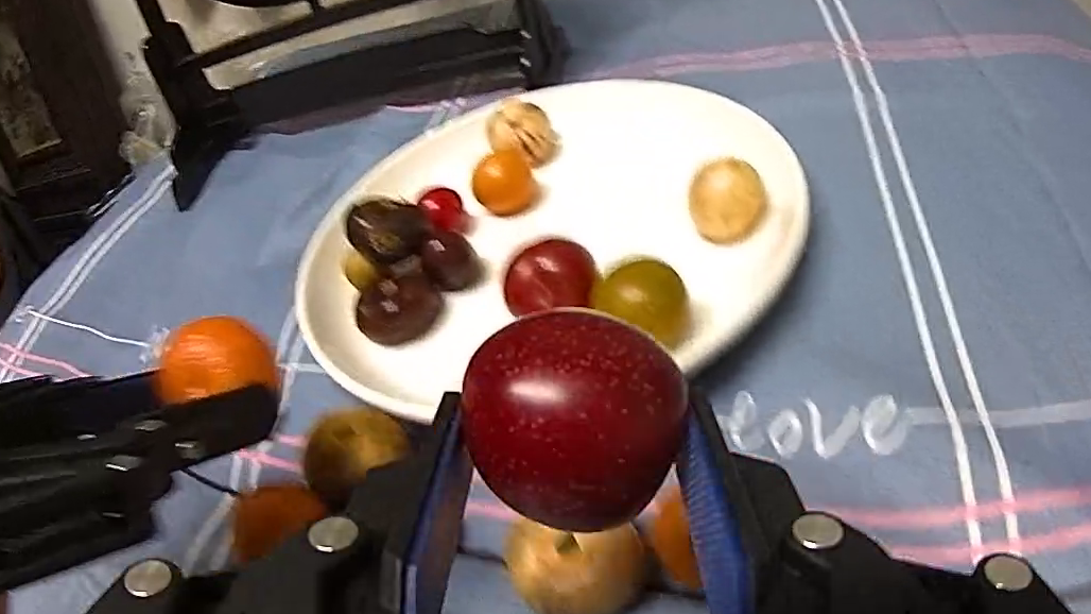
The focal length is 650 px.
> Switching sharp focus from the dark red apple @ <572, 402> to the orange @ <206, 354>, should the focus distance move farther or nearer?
farther
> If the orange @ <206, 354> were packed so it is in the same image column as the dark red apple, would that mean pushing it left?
no
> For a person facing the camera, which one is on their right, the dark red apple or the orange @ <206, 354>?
the orange
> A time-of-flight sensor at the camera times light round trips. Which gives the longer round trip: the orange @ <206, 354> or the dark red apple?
the orange
